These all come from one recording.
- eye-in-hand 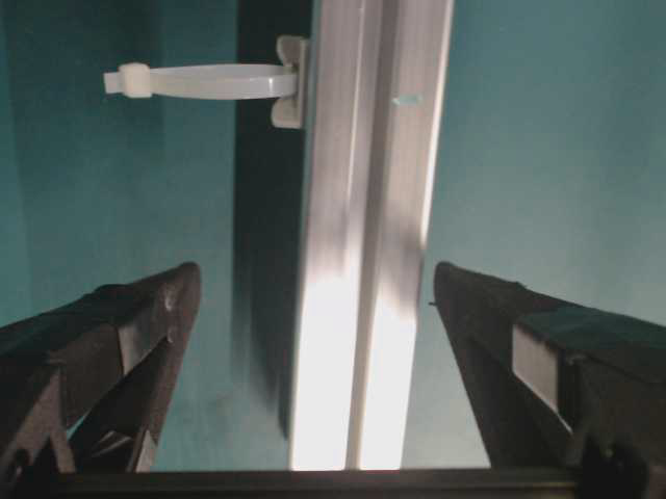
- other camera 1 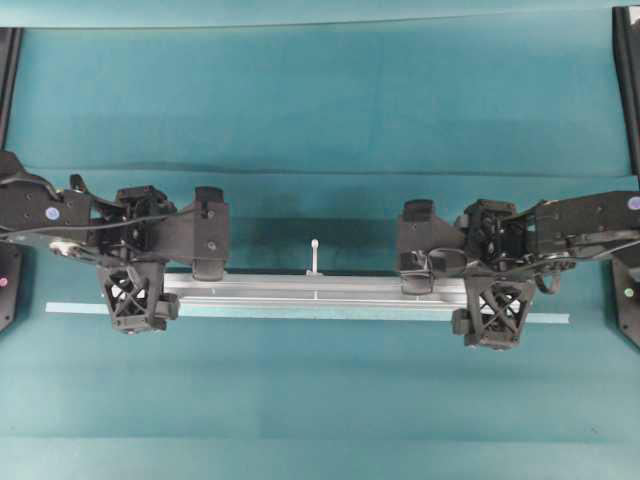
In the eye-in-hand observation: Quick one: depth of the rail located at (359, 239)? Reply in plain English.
Looks like 0.149 metres.
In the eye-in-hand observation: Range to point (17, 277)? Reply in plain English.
That's 0.209 metres.
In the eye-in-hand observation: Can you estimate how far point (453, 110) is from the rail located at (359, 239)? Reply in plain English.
That's roughly 0.067 metres.
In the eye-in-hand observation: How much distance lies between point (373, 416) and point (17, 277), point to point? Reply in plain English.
Just about 0.124 metres.
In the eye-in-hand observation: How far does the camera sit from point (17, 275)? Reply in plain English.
Estimated at 0.209 metres.
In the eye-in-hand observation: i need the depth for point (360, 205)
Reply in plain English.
That's 0.146 metres.
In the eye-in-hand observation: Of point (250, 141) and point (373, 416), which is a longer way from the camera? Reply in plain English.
Point (250, 141).
